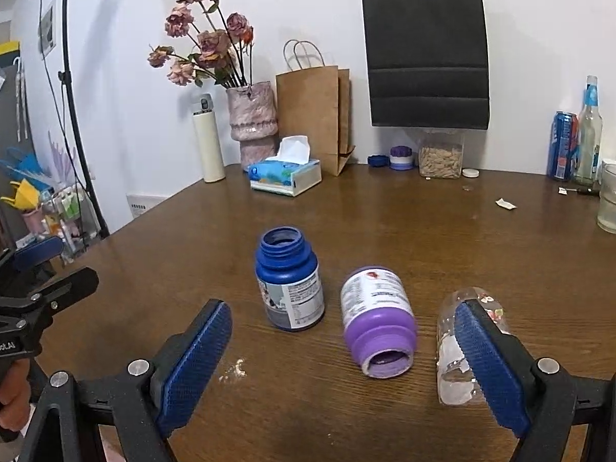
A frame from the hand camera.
If the robot picked up the cup at (453,366), would it need to carry it left or right to reach the blue bottle at (290,279)? left
In the image, should the blue bottle at (290,279) move up or down to reach the cup at (453,366)? down
Is the width of the purple bottle at (379,322) smaller than 10 cm? Yes or no? Yes
